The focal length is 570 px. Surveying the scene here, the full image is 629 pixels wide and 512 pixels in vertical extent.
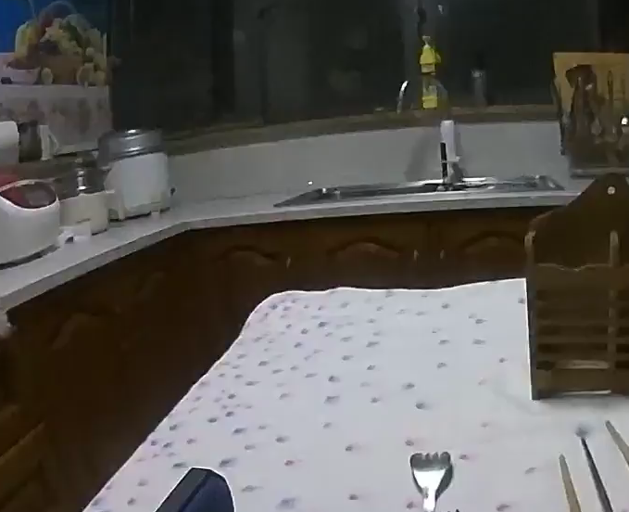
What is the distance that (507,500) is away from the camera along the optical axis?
1.063 feet

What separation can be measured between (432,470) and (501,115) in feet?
5.77

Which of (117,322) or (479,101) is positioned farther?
(479,101)

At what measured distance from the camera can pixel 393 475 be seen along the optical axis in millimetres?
376

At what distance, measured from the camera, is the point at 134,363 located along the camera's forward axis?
1400mm

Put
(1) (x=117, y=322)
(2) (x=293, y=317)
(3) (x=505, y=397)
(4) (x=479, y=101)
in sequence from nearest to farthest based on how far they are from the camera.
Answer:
(3) (x=505, y=397), (2) (x=293, y=317), (1) (x=117, y=322), (4) (x=479, y=101)

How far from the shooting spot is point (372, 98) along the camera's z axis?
2168 mm

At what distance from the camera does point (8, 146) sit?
5.497 feet

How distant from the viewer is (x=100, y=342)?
1.27 meters

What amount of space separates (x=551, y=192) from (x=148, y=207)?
51.41 inches

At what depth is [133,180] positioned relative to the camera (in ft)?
6.15

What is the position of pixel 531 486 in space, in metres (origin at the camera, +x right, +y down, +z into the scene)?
(0.137, 0.152, 0.332)

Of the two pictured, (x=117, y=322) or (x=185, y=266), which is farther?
(x=185, y=266)

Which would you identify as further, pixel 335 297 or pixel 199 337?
pixel 199 337

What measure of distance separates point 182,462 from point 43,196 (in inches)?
45.83

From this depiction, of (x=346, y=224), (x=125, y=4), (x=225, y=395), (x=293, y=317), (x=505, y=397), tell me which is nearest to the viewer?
(x=505, y=397)

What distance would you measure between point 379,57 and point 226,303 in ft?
3.70

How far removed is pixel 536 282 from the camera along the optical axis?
1.422 feet

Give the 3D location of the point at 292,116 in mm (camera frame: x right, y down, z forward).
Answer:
(-107, -561, 2278)

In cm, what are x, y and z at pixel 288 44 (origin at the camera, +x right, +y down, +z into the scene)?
(-14.3, -86.2, 224.3)

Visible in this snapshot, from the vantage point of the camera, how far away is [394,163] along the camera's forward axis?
6.697 feet

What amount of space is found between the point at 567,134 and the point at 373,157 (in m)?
0.70

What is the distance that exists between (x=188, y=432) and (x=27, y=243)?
104.6 centimetres
